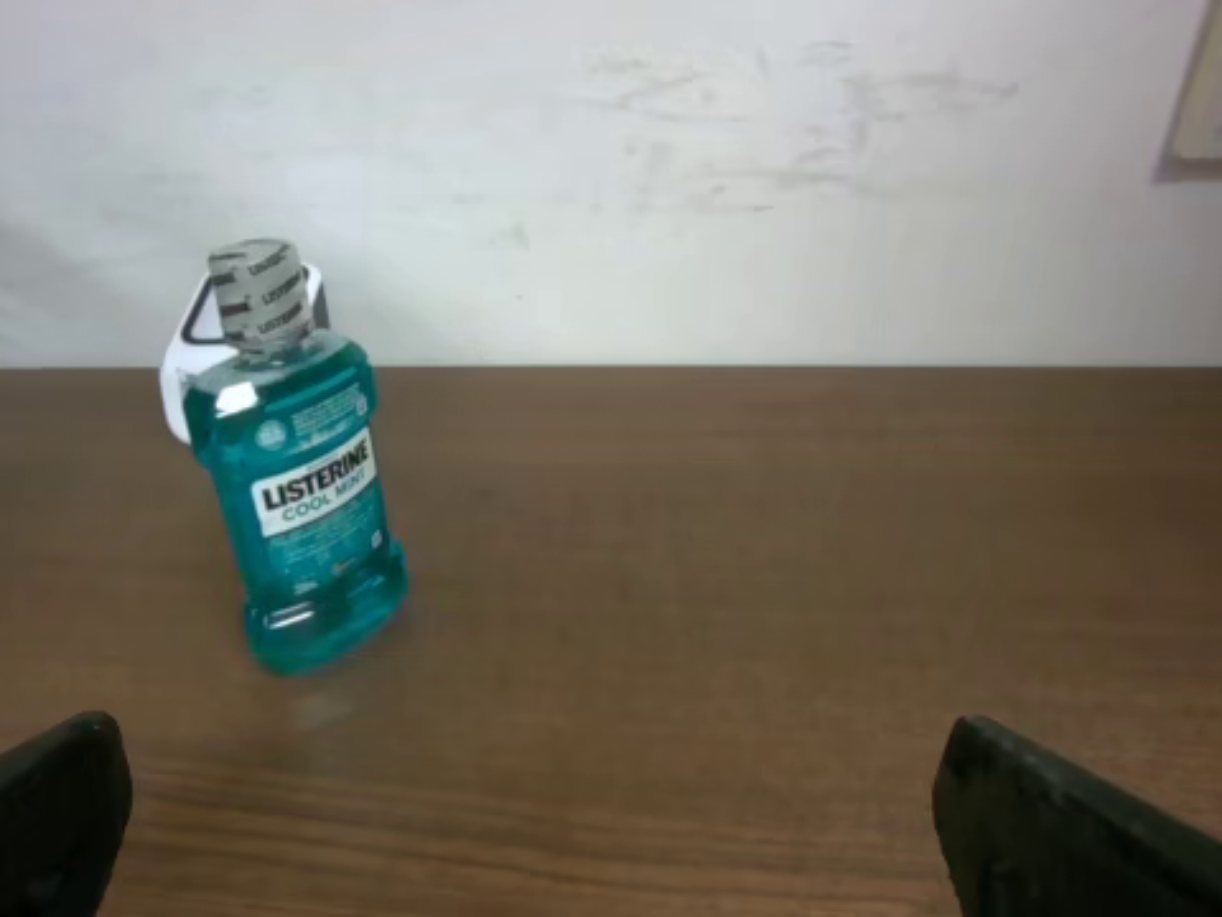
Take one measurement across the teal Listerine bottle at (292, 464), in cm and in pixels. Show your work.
True size ~ 17.6 cm
Edges: (250, 240), (329, 661)
Size in the image = sqrt((329 - 250)**2 + (661 - 240)**2) = 428 px
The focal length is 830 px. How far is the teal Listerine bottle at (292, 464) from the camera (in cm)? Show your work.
Distance = focal length * true size / size in the image = 830 * 17.6 / 428 = 34.1 cm
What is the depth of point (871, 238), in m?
0.571
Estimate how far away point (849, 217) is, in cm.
56.6
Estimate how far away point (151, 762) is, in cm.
31.6
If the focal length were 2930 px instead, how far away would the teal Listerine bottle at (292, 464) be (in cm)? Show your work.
Distance = focal length * true size / size in the image = 2930 * 17.6 / 428 = 120.5 cm
